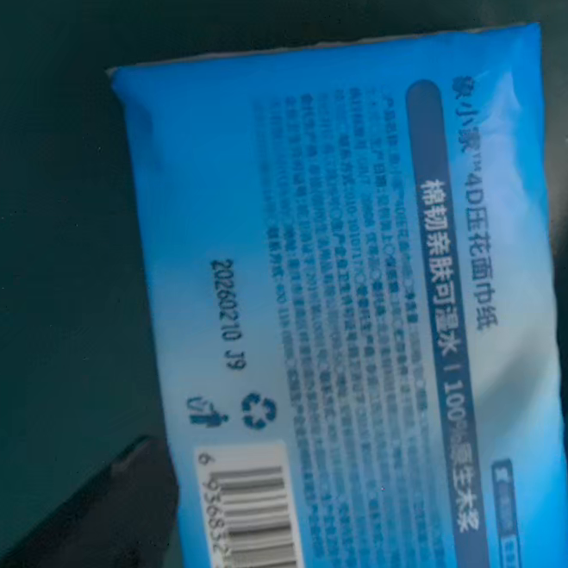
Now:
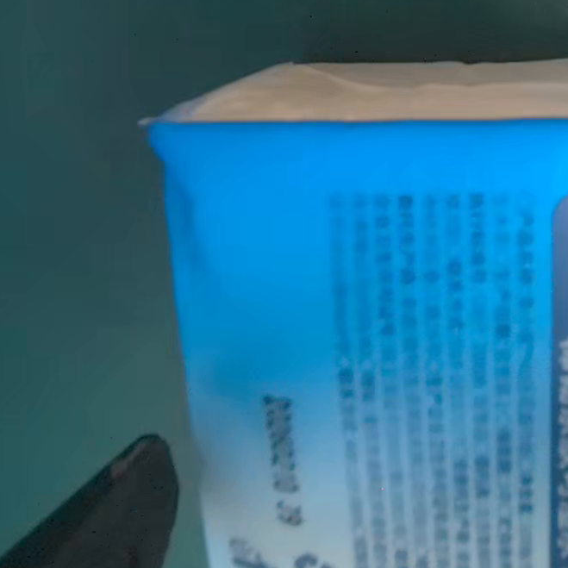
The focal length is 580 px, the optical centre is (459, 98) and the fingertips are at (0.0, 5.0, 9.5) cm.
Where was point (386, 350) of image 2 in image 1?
[301, 207]
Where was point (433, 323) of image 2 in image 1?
[333, 182]
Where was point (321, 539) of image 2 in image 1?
[261, 377]
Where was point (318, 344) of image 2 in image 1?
[251, 212]
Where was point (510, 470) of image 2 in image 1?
[398, 289]
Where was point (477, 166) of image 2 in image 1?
[353, 71]
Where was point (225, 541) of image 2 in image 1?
[182, 402]
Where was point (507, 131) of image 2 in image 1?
[378, 42]
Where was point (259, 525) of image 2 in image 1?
[212, 377]
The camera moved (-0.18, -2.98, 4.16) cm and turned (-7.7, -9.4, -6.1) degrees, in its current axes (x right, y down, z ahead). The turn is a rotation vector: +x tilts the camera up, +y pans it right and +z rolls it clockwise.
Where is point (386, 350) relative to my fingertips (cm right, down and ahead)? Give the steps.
Same point in image 1: (301, 207)
Lens distortion: small
Corrected for the turn = (301, 207) rotated by (7.7, 9.4, 6.1) degrees = (395, 114)
Disparity in y = 114 - 350 = -236 px
Pixels from centre = 114 - 98 = 16 px
Depth = (focal length × move down - pixels from centre × move ahead) / disparity = (580 × (-2.98) - 16 × 4.16) / (-236) = (-1728.4 - 66.56) / (-236) = -1794.96 / (-236) = 7.6 cm
Right of the camera ≈ -0.9 cm
Down from the camera ≈ 3.1 cm
Offset = (right, down, depth) - fingertips = (-0.9, 3.1, 7.6) - (0.0, 5.0, 9.5) = (-0.9, -1.9, -1.9) cm
Is that point where the fingertips would close? no
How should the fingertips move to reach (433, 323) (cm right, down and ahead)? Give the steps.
Same point in image 1: (333, 182)
Lens distortion: small
Corrected for the turn = (333, 182) rotated by (7.7, 9.4, 6.1) degrees = (427, 94)
Disparity in y = 94 - 323 = -229 px
Pixels from centre = 94 - 98 = -4 px
Depth = (focal length × move down - pixels from centre × move ahead) / disparity = (580 × (-2.98) - (-4) × 4.16) / (-229) = (-1728.4 - (-16.64)) / (-229) = -1711.76 / (-229) = 7.5 cm
Right of the camera ≈ -0.3 cm
Down from the camera ≈ 2.7 cm
Offset = (right, down, depth) - fingertips = (-0.3, 2.7, 7.5) - (0.0, 5.0, 9.5) = (-0.3, -2.3, -2.0) cm
Is that point where the fingertips would close? no
